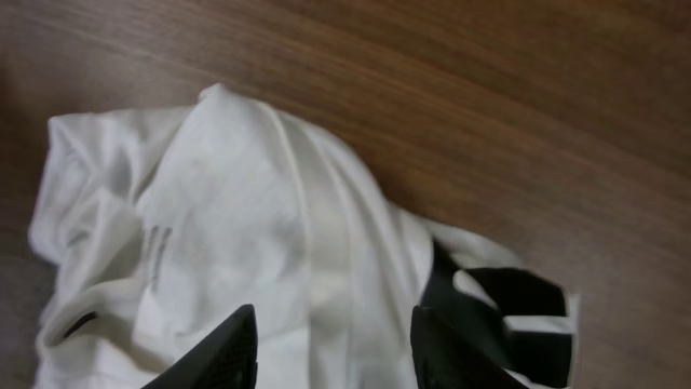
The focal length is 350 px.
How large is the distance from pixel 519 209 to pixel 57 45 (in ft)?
0.82

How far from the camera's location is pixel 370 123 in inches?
7.10

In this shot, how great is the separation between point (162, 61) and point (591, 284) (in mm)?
255

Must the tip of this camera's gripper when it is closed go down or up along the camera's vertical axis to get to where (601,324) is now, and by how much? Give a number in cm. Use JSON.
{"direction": "down", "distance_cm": 3.8}

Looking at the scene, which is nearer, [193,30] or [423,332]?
[423,332]

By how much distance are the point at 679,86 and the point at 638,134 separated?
33 millimetres

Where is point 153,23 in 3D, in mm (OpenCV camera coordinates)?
(-94, -85, 173)

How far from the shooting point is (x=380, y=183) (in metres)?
0.18

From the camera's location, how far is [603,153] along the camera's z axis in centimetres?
18.6

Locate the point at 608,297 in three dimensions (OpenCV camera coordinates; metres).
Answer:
(0.147, 0.057, 0.191)

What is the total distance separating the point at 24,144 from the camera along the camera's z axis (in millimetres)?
174

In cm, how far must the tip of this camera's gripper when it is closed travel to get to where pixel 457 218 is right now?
11.1

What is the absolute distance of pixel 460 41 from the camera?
17.9 centimetres

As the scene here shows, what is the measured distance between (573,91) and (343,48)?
0.404ft

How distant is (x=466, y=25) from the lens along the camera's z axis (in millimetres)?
179

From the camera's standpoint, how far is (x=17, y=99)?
173mm

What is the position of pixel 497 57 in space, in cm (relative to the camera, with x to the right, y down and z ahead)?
(8.0, -7.0, 18.1)

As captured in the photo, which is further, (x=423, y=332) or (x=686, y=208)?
(x=686, y=208)

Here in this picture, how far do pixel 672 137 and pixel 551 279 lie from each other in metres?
0.10

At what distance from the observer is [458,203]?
18.5 centimetres

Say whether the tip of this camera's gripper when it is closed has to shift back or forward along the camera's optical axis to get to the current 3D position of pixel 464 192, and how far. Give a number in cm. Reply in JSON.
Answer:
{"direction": "forward", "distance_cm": 9.0}

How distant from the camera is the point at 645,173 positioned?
0.615 ft

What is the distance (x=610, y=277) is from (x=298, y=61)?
204mm

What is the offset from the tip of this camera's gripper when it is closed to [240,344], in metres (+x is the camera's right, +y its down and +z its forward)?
(-0.022, -0.002, -0.018)
